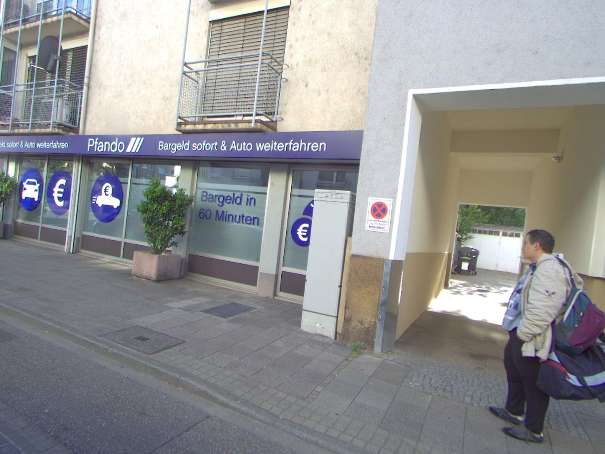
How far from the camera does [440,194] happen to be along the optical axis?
8407 millimetres

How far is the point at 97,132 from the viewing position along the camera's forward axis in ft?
30.1

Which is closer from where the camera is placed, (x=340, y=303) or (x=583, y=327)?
(x=583, y=327)

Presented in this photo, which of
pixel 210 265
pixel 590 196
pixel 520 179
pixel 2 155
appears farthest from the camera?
pixel 520 179

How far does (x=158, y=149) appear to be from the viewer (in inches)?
300

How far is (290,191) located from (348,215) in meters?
2.24

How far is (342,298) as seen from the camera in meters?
4.82

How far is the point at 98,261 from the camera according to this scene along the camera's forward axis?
28.8ft

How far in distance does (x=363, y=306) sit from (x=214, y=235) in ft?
14.7

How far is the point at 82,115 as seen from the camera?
932 centimetres

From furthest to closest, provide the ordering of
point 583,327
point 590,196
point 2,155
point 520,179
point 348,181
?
1. point 520,179
2. point 2,155
3. point 348,181
4. point 590,196
5. point 583,327

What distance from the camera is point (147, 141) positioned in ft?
25.4

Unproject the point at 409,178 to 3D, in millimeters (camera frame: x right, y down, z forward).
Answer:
(1308, -574, 4689)

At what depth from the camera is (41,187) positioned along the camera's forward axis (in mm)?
10251

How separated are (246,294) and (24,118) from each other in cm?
924

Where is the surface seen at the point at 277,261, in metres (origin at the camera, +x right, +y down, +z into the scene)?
(-0.47, 0.61, 6.85)

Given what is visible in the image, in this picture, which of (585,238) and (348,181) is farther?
(348,181)

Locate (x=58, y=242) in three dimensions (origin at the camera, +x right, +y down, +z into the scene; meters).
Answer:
(-6.63, 0.39, 9.76)

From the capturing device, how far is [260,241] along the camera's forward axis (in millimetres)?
7181

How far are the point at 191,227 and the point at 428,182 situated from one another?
4766 mm

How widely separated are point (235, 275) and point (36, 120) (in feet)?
25.8

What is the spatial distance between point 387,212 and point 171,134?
18.1 feet

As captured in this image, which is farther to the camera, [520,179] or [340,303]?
[520,179]
